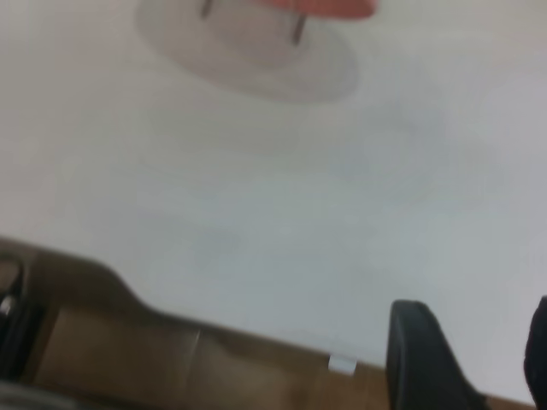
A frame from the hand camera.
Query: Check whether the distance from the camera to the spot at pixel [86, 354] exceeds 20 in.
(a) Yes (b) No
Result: (a) Yes
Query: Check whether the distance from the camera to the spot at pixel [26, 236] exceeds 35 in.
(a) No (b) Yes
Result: (a) No
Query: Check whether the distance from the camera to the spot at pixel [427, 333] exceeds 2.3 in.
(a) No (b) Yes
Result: (b) Yes
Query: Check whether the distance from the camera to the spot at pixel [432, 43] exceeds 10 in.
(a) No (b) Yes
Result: (b) Yes
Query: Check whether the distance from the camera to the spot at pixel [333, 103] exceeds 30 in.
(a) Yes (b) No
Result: (b) No
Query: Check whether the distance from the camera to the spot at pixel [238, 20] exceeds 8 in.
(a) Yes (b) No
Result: (a) Yes
